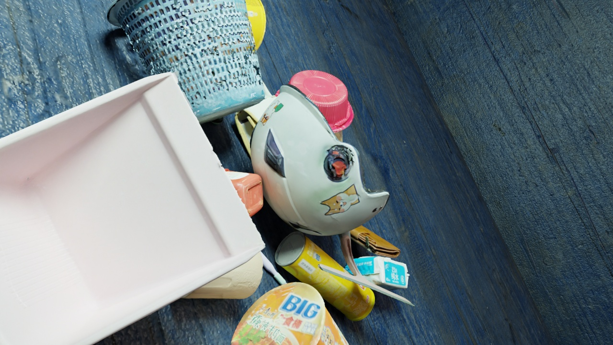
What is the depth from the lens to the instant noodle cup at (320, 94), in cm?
101.3
